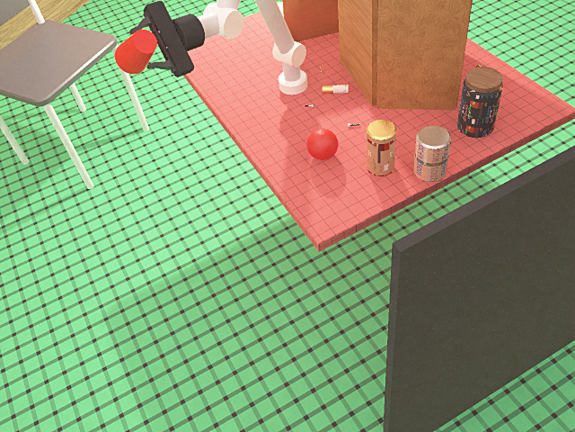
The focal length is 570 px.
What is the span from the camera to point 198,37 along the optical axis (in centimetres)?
116.9

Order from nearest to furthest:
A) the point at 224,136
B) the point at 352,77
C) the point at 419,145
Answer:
the point at 419,145, the point at 352,77, the point at 224,136

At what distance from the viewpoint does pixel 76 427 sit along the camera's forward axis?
5.542 ft

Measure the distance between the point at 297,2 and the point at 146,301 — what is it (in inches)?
42.66

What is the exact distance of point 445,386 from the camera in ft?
4.433

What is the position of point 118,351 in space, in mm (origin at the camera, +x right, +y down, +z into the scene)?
(-545, 435, 1839)

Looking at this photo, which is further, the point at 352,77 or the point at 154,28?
the point at 352,77

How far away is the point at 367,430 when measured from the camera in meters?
1.590

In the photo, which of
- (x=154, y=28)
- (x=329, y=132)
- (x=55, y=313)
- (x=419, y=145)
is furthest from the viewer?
(x=55, y=313)

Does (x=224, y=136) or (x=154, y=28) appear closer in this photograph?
(x=154, y=28)

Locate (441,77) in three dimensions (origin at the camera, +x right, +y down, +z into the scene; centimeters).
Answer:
(37.5, -33.5, 138.9)

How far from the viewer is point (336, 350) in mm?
1758

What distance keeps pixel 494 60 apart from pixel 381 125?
1.714ft

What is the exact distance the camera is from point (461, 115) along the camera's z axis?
1.362 metres

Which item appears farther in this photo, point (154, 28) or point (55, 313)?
point (55, 313)

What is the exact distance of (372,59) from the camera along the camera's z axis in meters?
1.387

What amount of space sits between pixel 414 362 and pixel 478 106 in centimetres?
59.4

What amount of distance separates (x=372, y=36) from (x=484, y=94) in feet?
0.955

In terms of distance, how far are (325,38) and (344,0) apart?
286 mm

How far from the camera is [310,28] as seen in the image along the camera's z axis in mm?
1699

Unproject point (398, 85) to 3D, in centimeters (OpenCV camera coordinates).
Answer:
(27.7, -32.6, 142.5)

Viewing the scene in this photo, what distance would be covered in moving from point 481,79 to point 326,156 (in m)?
0.387

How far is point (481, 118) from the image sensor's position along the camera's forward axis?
1.328m
